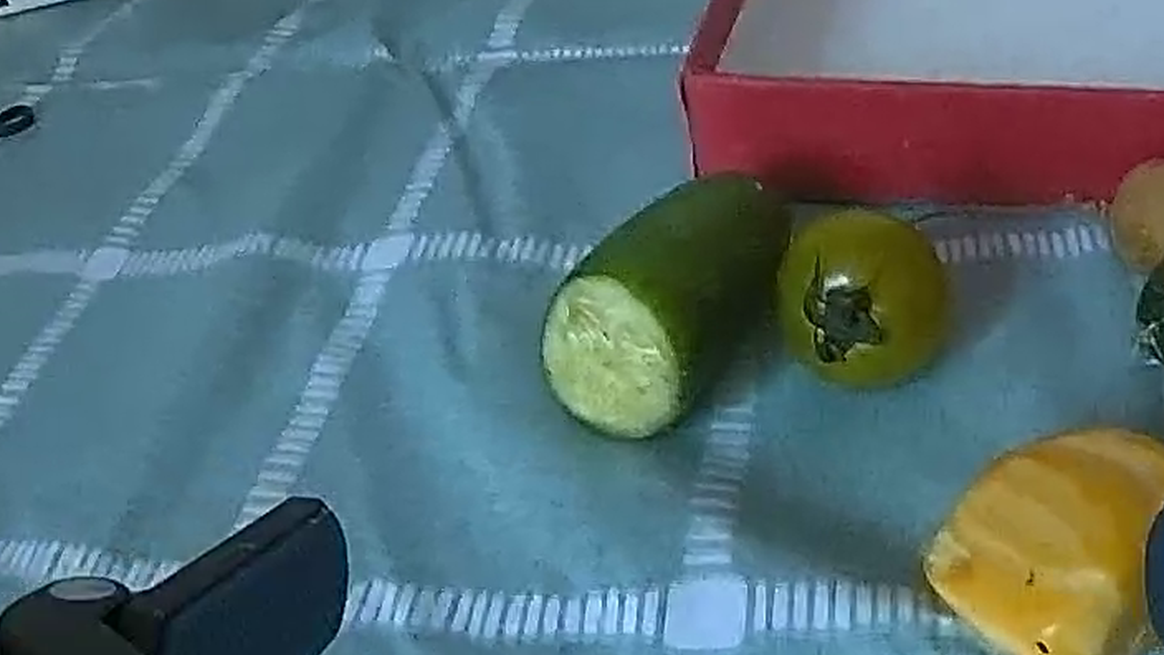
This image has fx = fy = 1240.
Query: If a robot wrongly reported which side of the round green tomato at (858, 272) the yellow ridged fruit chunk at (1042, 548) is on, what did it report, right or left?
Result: left
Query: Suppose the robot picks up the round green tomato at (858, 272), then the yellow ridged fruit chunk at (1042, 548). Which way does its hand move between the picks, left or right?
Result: right
